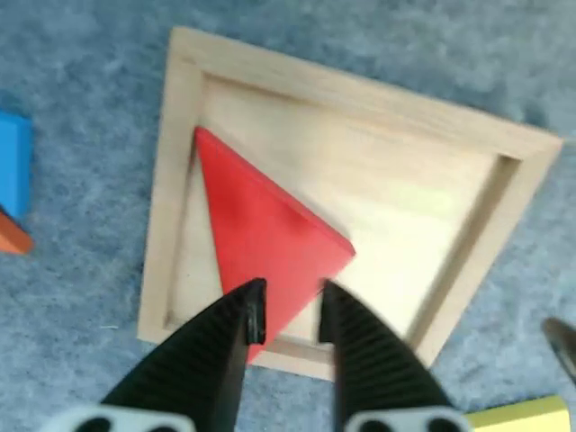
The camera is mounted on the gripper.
Question: What is the distance between the camera and the square wooden tray at <183, 108>?
a. 125 millimeters
b. 225 millimeters
Answer: a

Question: Check which of point <247, 292> and the red triangle at <262, 242> is farther from the camera.
a. point <247, 292>
b. the red triangle at <262, 242>
Answer: b

Question: delta depth point <109, 247> vs point <527, 163>?
a. 27 millimeters
b. 13 millimeters
Answer: a

Question: 100 millimeters: is point <518, 328> farther than that from the camera?
a. Yes
b. No
Answer: a

Question: Is the camera more than 95 millimeters away from point <194, 23>?
a. No
b. Yes
Answer: b

Question: camera to point <354, 119> distance pls
a. 220 millimeters
b. 132 millimeters
Answer: b

